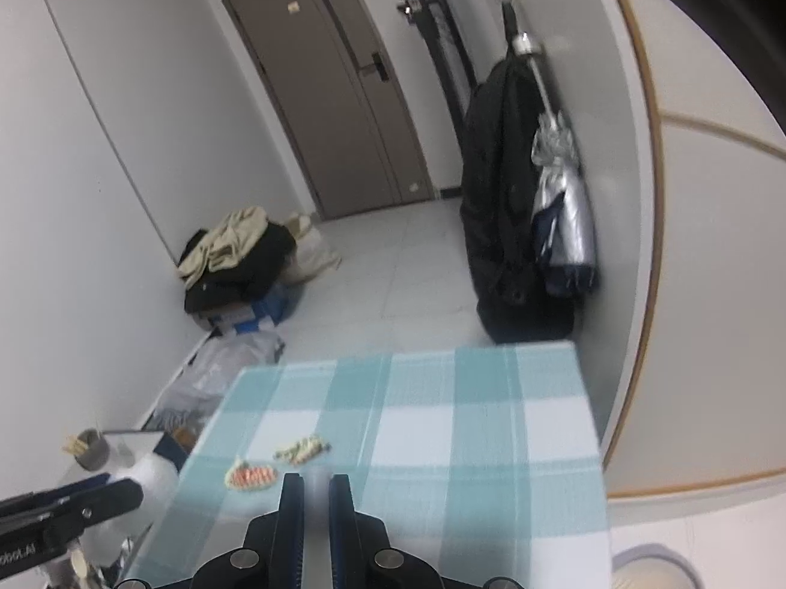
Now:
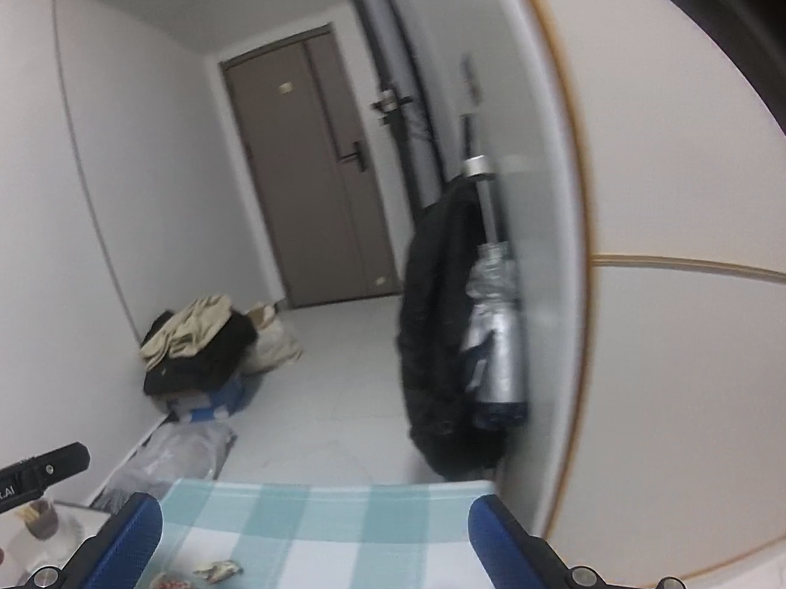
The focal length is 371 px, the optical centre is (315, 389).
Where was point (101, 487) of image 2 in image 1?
[151, 409]
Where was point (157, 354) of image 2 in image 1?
[196, 271]
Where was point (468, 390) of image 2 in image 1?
[542, 252]
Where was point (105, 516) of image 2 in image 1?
[158, 435]
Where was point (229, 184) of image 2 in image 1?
[247, 104]
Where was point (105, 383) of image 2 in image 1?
[145, 306]
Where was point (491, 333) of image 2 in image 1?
[561, 194]
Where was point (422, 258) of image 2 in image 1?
[482, 127]
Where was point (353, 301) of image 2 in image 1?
[387, 208]
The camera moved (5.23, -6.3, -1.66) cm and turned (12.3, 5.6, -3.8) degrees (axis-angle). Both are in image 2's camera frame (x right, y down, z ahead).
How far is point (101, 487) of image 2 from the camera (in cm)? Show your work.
Match in image 1: (151, 409)
Lens distortion: too large to triangulate
Depth ≈ 114.1 cm
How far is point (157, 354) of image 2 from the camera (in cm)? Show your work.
Match in image 1: (196, 271)
Lens distortion: too large to triangulate
Depth ≈ 131.8 cm
